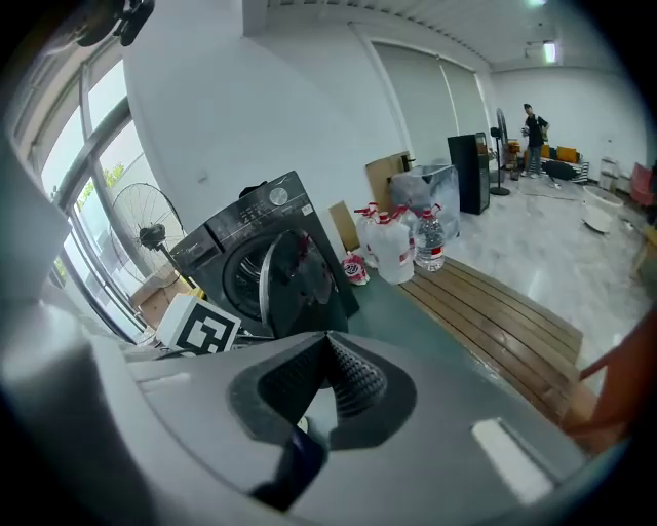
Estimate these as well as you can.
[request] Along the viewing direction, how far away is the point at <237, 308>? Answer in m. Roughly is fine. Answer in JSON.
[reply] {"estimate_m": 0.65}
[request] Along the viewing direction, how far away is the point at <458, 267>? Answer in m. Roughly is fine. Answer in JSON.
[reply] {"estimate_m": 1.06}
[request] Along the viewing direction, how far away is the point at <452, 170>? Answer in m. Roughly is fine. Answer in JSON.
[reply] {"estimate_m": 1.10}
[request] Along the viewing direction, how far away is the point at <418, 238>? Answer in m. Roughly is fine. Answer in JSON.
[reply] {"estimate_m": 1.11}
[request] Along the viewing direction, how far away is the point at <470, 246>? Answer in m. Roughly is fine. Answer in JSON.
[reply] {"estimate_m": 1.28}
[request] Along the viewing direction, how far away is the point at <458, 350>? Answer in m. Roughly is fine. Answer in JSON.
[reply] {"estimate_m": 0.53}
